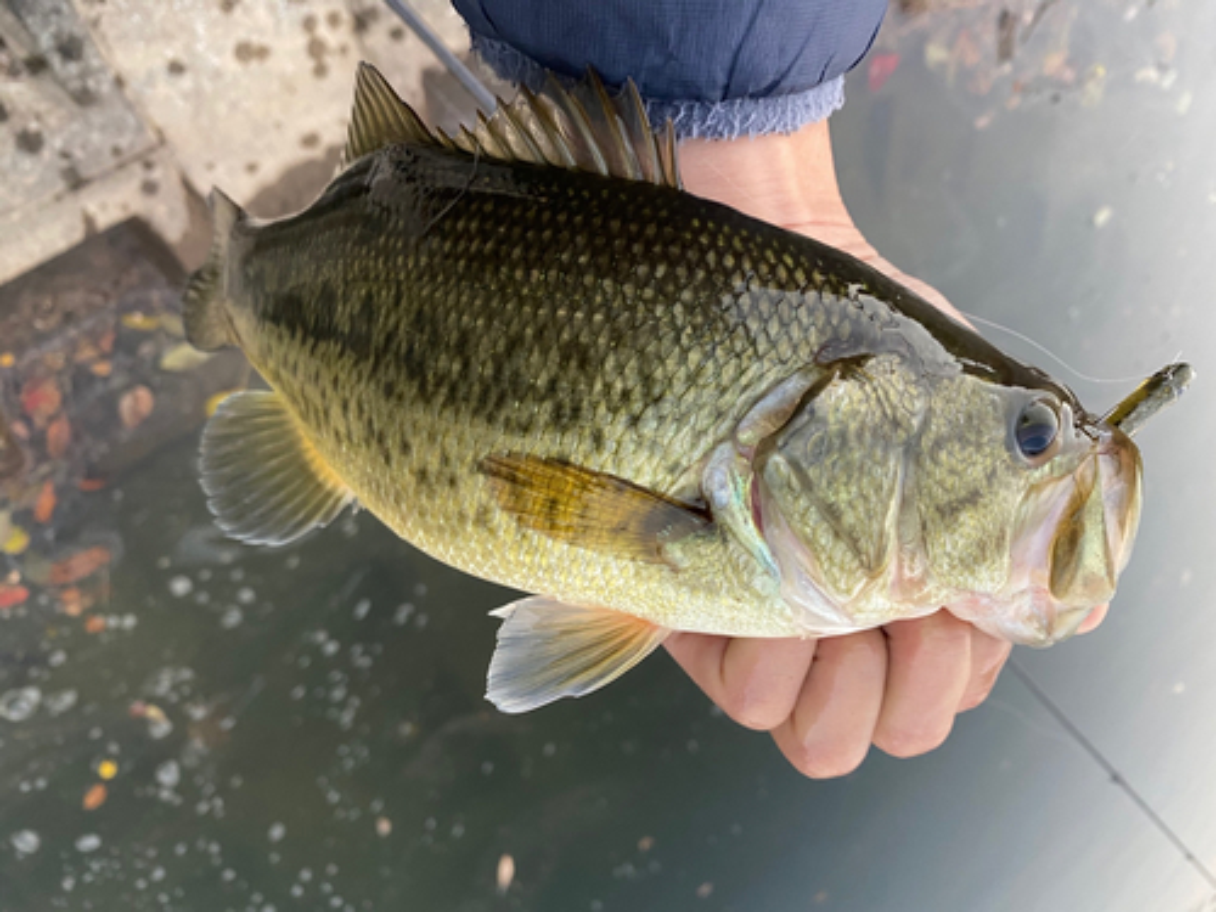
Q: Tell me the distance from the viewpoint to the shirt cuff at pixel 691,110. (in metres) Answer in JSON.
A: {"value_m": 0.235}
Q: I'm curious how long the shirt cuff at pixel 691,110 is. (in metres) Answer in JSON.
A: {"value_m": 0.100}
